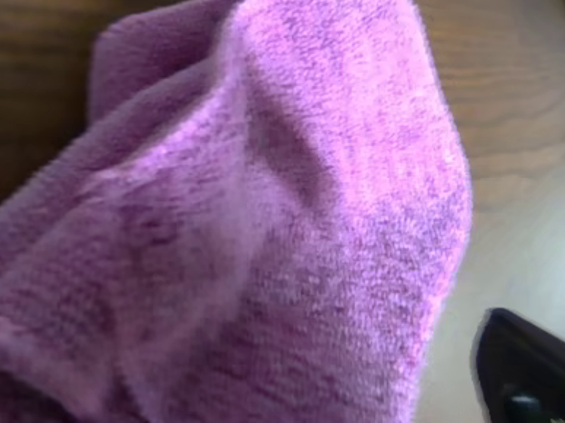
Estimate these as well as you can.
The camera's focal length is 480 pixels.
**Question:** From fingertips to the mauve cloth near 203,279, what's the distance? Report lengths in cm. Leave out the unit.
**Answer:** 1.4

